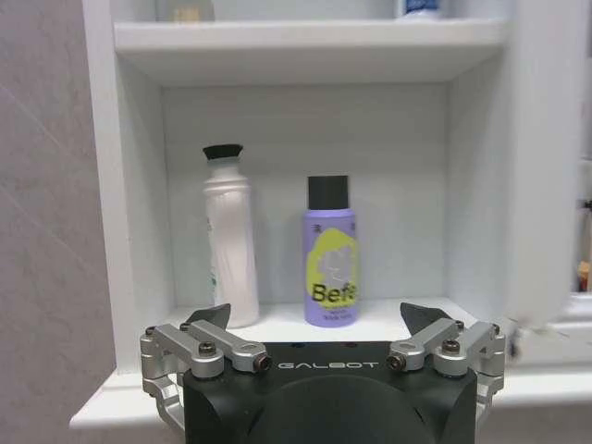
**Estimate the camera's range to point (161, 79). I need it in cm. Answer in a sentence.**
From the viewpoint of this photo, point (161, 79) is 30.3 centimetres away.

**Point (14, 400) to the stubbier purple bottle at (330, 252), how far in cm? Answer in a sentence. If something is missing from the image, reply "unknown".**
Between point (14, 400) and the stubbier purple bottle at (330, 252), the distance is 36.6 centimetres.

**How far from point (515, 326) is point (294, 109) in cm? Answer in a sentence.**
In the real scene, point (294, 109) and point (515, 326) are separated by 25.1 centimetres, point to point.

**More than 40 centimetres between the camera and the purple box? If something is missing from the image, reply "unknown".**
unknown

